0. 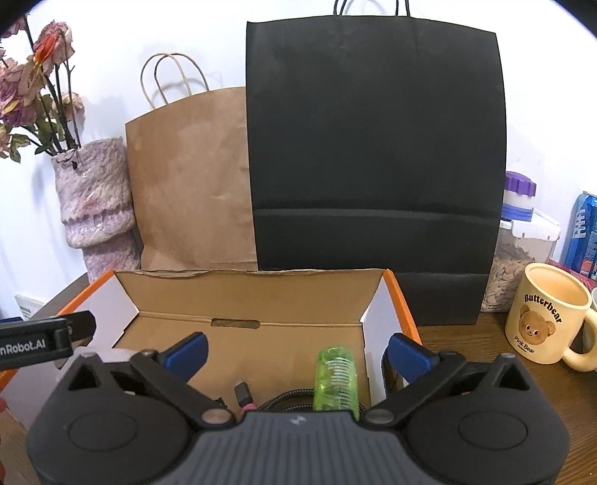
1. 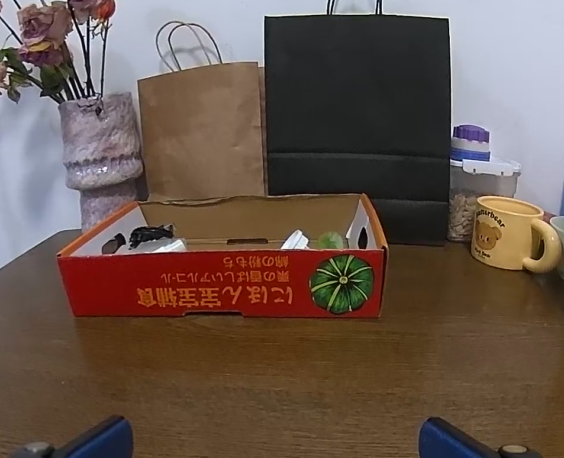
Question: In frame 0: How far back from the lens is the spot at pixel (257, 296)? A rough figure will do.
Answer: The depth is 29 centimetres.

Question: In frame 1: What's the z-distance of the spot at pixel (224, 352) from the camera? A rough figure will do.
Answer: It's 36 centimetres away.

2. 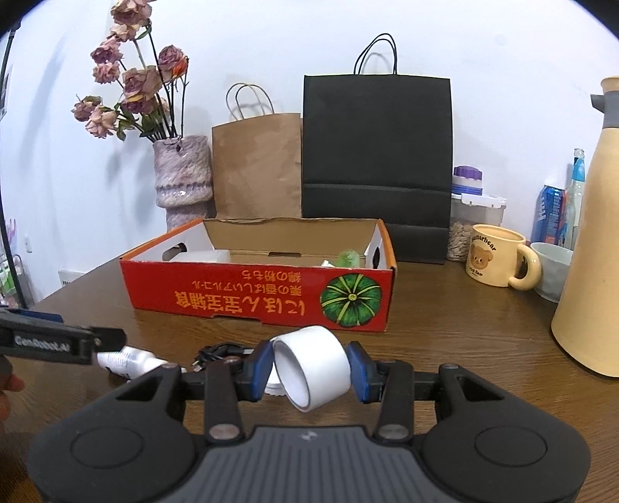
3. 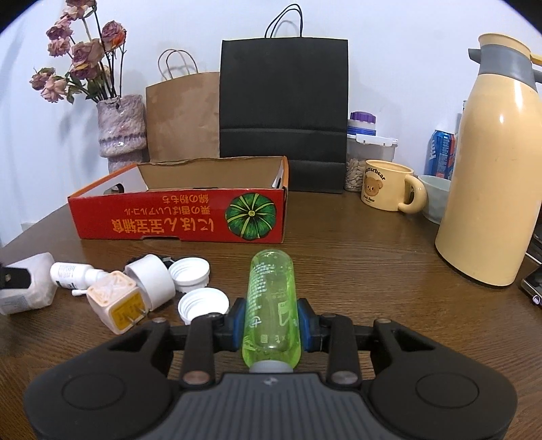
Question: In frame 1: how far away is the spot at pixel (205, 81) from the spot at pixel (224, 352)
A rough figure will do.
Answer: Just about 45 centimetres.

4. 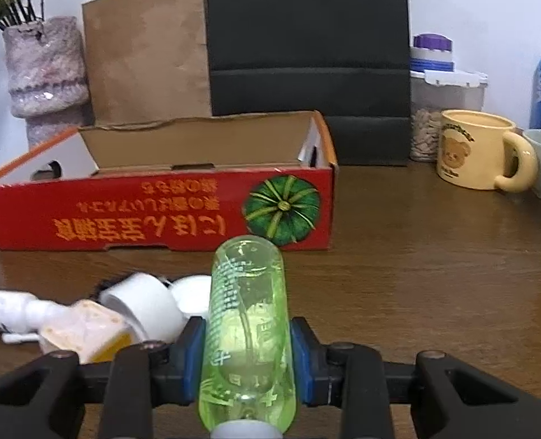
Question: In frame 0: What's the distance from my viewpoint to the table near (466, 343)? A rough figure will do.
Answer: Roughly 25 centimetres from the viewpoint.

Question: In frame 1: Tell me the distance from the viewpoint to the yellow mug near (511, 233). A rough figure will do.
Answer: Around 50 centimetres.

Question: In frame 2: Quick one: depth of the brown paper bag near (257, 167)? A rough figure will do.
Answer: Around 53 centimetres.

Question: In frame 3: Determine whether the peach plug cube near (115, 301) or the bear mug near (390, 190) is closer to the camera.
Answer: The peach plug cube is nearer the lens.

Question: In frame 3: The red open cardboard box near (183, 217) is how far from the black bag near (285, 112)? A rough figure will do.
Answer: It's about 29 centimetres.

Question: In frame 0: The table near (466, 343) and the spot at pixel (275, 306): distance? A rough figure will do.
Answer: Around 21 centimetres, point to point.

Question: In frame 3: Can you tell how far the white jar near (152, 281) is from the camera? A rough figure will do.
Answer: About 18 centimetres.

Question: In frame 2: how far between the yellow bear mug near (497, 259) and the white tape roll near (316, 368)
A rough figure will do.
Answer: Around 37 centimetres.

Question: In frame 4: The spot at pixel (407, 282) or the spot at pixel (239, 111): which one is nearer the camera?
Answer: The spot at pixel (407, 282) is closer.

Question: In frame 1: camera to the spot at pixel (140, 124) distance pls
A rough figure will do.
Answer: Around 71 centimetres.

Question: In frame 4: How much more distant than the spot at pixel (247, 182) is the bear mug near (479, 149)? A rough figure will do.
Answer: 12 centimetres, approximately.

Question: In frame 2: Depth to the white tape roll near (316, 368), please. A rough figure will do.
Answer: About 13 centimetres.

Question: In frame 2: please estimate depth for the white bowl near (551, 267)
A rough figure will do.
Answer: Roughly 30 centimetres from the viewpoint.

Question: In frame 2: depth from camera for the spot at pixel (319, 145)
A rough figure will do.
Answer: About 45 centimetres from the camera.

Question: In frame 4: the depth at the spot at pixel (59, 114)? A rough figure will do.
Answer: Around 57 centimetres.

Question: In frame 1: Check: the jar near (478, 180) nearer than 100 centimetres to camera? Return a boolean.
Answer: true

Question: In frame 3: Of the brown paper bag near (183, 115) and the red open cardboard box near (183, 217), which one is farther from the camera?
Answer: The brown paper bag sits farther back.

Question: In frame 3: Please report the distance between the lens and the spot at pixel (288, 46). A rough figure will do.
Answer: About 37 centimetres.

